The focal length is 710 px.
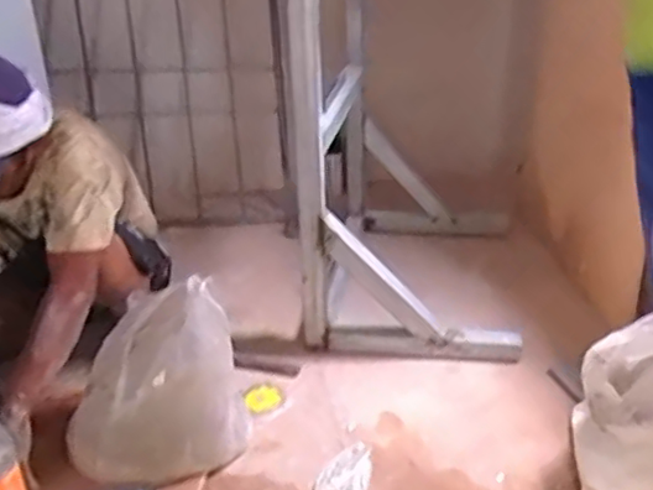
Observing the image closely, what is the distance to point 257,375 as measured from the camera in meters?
1.568

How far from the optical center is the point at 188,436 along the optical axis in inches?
50.32

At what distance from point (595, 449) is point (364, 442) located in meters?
0.440

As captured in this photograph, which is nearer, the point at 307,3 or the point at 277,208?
the point at 307,3

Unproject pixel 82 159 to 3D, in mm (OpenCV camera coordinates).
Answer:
(-424, -150, 1342)

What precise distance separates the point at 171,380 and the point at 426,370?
60.6cm

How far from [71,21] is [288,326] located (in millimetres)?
1180

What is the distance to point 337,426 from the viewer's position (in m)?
1.440

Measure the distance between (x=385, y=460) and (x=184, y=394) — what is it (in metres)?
0.388

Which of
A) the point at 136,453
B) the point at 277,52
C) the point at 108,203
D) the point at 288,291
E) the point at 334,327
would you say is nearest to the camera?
the point at 136,453

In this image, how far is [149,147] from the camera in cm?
235.1

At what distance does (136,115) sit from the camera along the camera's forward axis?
233.7 centimetres

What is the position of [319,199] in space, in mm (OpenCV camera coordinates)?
(-10, -93, 1500)

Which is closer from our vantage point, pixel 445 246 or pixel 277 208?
pixel 445 246

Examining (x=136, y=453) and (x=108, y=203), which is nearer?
(x=136, y=453)

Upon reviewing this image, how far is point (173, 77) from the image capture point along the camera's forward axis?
2.375 metres

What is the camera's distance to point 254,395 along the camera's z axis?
1.516 metres

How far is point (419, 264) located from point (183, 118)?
840 mm

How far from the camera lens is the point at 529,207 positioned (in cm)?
212.8

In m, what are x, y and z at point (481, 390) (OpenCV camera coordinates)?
(0.343, 0.322, 1.521)

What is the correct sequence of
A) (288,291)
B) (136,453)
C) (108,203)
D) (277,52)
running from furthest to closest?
(277,52), (288,291), (108,203), (136,453)

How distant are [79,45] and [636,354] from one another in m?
1.874

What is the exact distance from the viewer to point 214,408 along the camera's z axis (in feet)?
4.286
